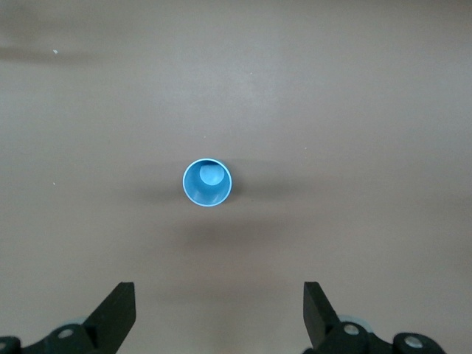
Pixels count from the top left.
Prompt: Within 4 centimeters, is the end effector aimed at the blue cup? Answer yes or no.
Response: no

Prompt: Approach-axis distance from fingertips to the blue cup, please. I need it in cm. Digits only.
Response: 40.5

